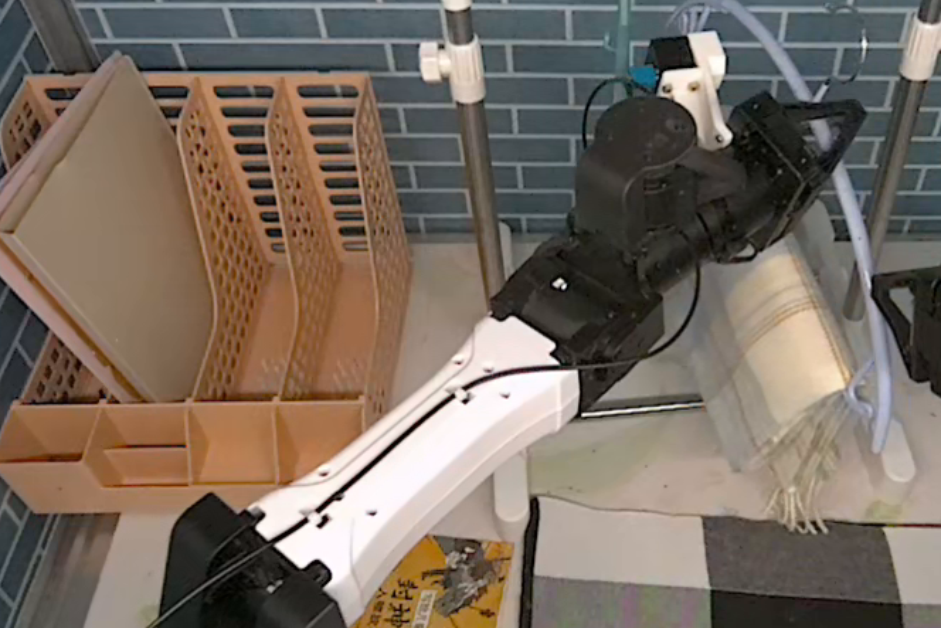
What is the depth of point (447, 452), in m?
0.527
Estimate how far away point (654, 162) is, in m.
0.553
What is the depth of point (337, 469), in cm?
51.1
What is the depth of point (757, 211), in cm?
64.6
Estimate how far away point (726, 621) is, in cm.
92.9
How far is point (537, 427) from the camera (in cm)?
57.3
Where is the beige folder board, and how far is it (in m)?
(101, 213), 0.949 m
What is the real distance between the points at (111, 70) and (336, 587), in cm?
68.1
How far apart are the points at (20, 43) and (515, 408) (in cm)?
75.4
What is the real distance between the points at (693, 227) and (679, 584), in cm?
43.4
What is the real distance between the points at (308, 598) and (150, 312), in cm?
68.5
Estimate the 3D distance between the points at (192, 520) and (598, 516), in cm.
54.5
